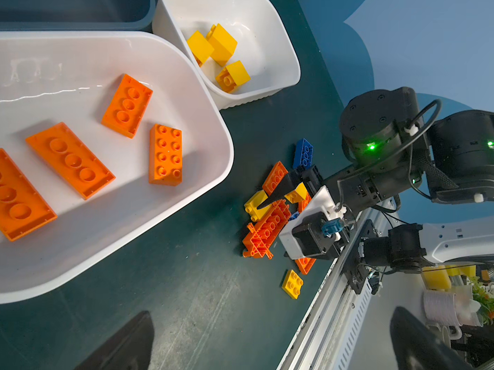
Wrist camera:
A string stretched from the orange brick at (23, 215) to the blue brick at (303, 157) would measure 390 millimetres.
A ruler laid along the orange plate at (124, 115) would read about 63 millimetres.
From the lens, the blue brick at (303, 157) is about 468 millimetres away.
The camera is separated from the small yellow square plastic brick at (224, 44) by 359 millimetres.
